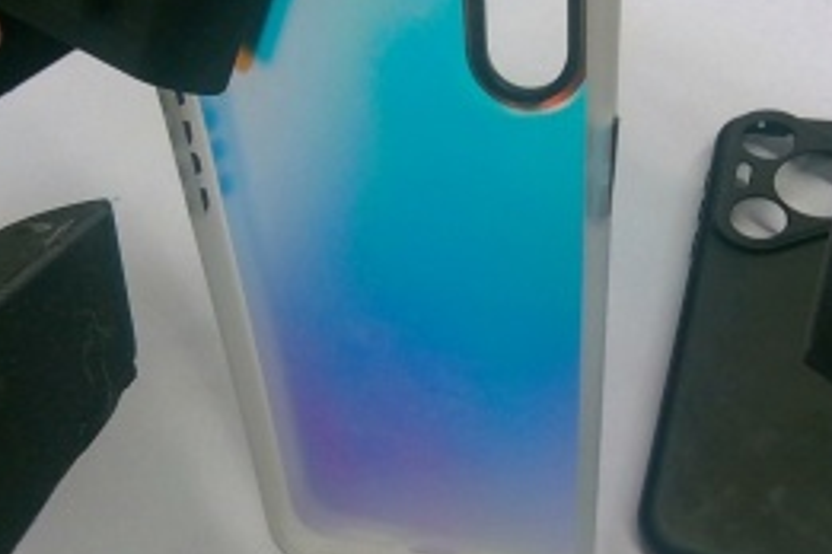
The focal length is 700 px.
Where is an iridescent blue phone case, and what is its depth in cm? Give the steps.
Pixel: (416, 272)
Opposite edges: (196, 232), (607, 232)
Size in pixels = 607 - 196 = 411 px
Actual size ≈ 7.8 cm
Depth = focal length · actual size / size in pixels = 700 · 7.8 / 411 = 13.3 cm
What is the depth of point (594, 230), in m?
0.116
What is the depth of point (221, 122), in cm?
12.2
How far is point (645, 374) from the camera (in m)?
0.219
